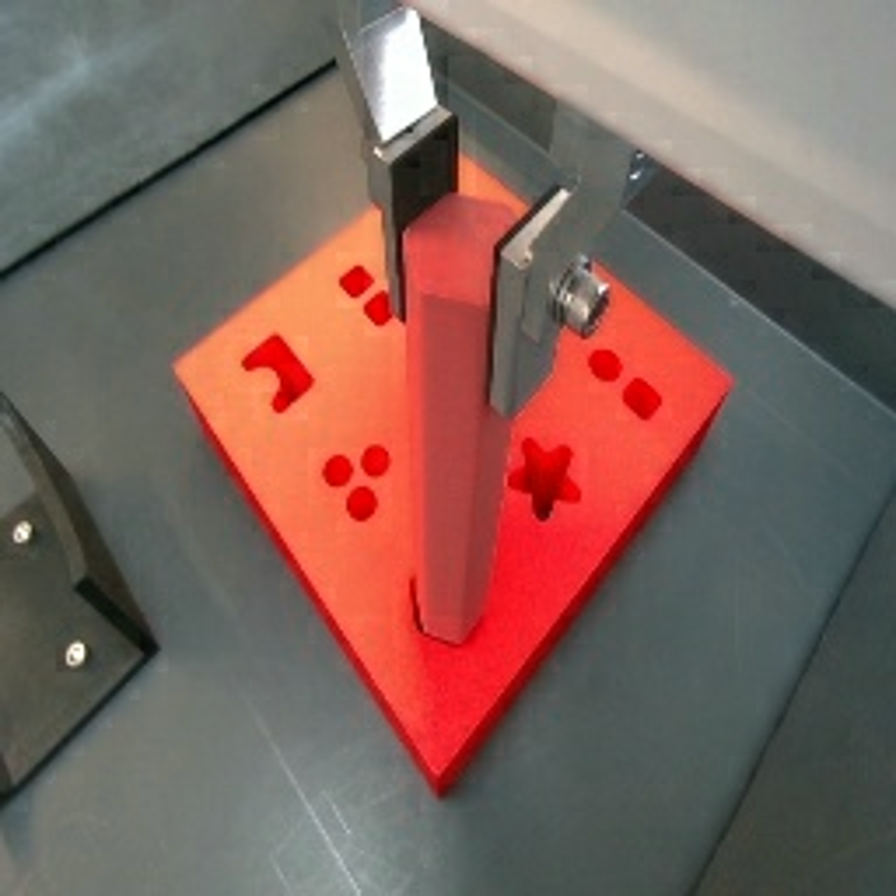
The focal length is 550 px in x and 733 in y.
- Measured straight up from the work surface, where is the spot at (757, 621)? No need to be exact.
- Roughly 0.00 m
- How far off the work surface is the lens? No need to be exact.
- Roughly 0.29 m
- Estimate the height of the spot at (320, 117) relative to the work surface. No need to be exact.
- Roughly 0.00 m
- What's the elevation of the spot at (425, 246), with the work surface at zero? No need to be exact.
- Roughly 0.20 m
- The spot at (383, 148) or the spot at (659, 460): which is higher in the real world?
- The spot at (383, 148)
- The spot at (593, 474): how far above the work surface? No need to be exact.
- Roughly 0.05 m
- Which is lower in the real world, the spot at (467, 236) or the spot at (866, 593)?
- The spot at (866, 593)
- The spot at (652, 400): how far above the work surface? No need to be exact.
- Roughly 0.04 m
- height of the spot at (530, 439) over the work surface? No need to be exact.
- Roughly 0.05 m
